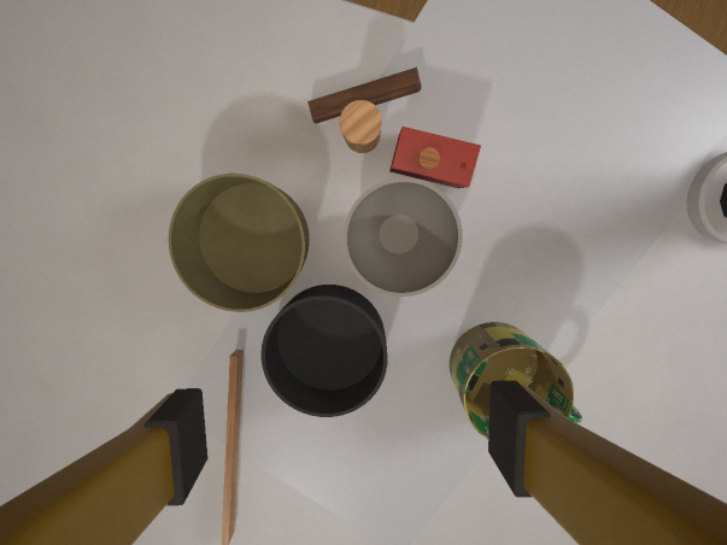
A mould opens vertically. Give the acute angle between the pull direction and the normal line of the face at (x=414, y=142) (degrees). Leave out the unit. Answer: 0
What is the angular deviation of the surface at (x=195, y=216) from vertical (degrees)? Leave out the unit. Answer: 5
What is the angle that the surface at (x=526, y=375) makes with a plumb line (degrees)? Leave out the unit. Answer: 89
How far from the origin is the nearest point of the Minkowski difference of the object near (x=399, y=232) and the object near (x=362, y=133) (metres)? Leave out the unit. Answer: 0.034
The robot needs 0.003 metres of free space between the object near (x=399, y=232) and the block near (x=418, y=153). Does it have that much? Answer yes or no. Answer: yes
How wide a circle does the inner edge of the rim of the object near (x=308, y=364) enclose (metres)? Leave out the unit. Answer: 0.114
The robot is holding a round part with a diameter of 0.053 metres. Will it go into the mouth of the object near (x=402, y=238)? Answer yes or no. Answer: yes
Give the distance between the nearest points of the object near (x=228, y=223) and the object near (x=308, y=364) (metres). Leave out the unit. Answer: 0.010
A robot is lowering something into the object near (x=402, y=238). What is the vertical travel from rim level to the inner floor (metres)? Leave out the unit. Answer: 0.055
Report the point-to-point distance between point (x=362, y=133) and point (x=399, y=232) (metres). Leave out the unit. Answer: 0.118
